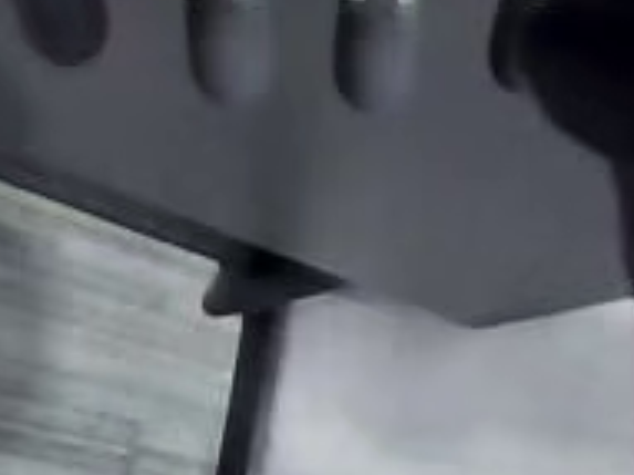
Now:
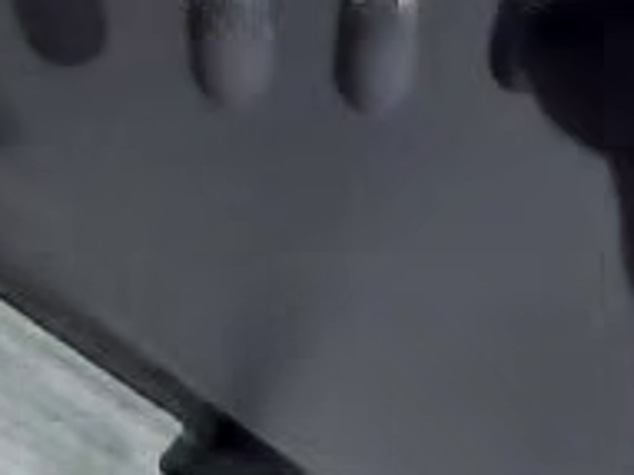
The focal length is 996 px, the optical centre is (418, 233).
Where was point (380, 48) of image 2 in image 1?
on the gripper
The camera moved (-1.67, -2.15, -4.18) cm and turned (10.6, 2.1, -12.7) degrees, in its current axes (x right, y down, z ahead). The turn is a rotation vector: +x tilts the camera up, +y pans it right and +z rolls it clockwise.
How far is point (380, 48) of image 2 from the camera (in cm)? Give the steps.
In image 1: it moves with the camera, so can't triangulate
Estimated depth ≈ 17.1 cm
